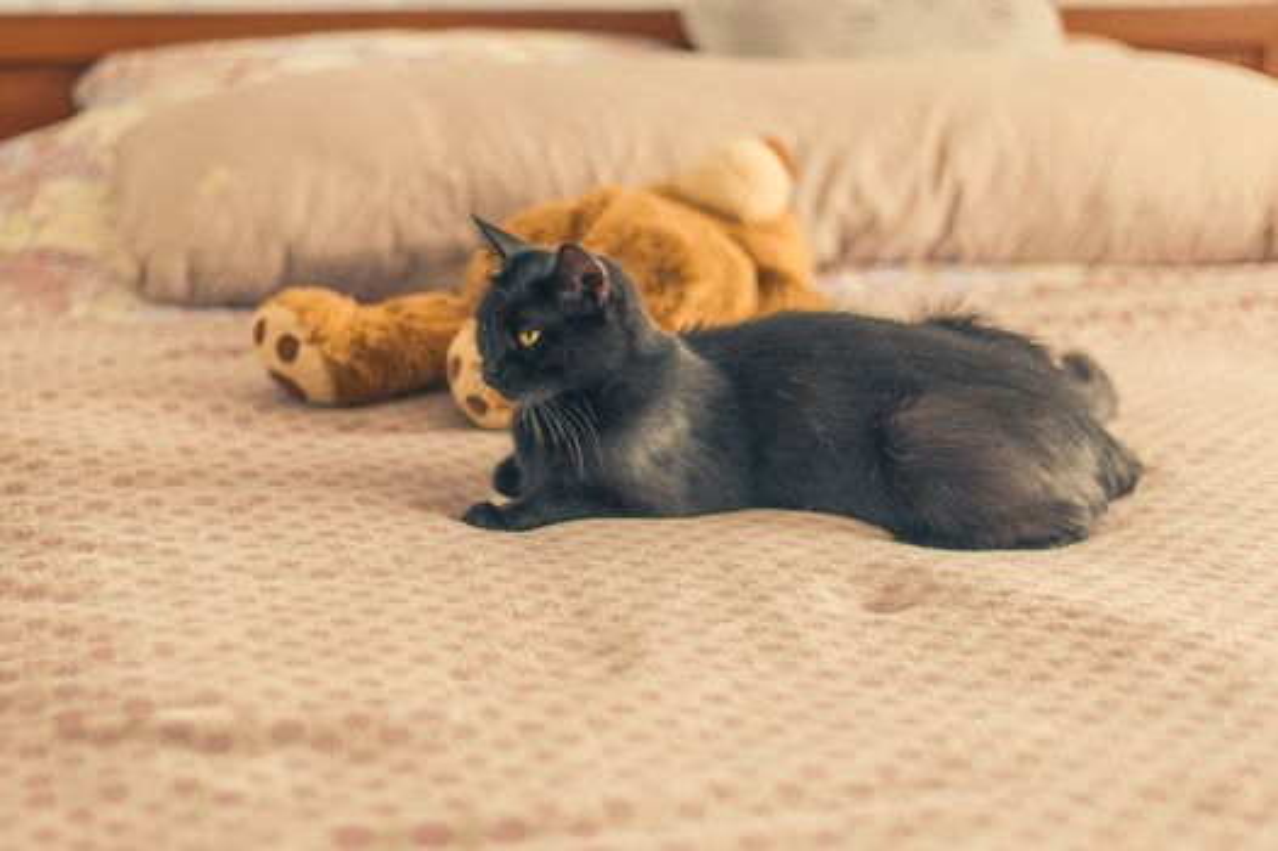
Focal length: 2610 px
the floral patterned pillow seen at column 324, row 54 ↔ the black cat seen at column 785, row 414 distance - 3 ft
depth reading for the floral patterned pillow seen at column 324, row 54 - 8 ft
